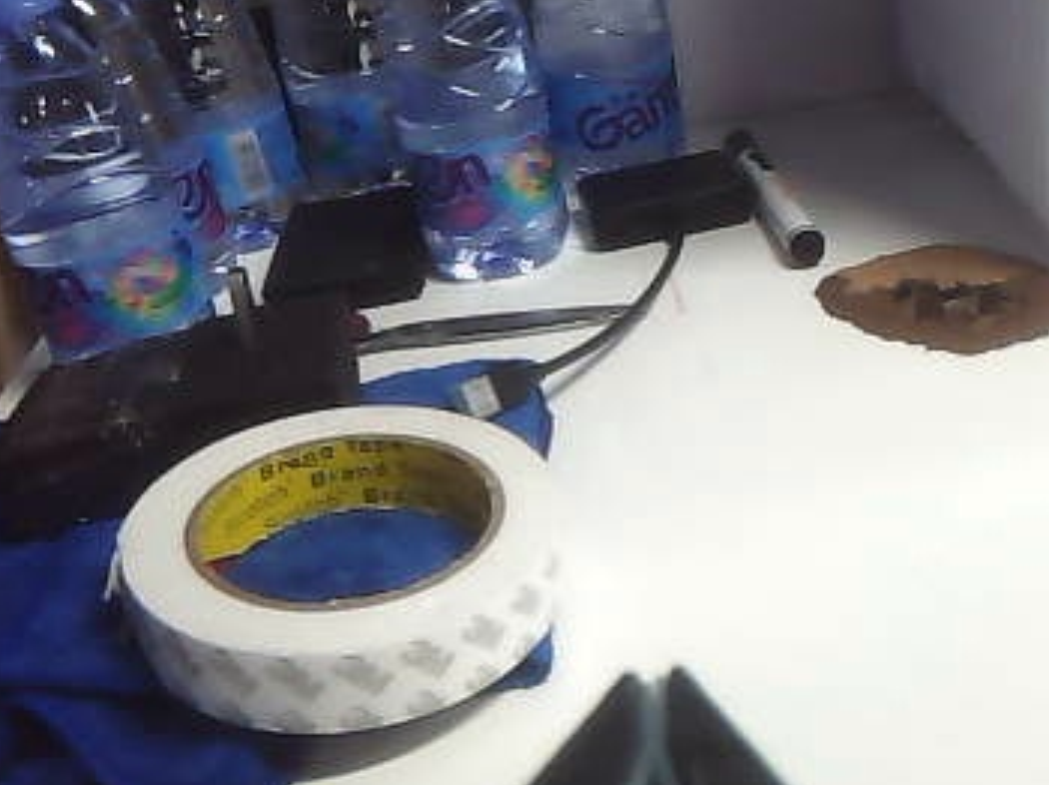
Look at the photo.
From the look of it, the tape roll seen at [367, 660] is 0.332 metres from the camera.
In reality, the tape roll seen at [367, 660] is 0.111 metres wide.
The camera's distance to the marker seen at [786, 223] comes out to 0.580 metres.
